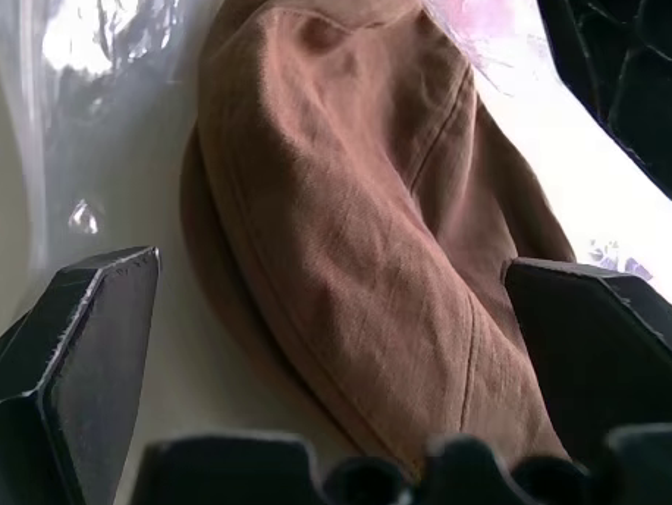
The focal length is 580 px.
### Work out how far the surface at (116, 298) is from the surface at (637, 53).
8.9 centimeters

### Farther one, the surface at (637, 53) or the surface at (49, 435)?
the surface at (637, 53)

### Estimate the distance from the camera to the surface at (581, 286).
8.1 centimeters

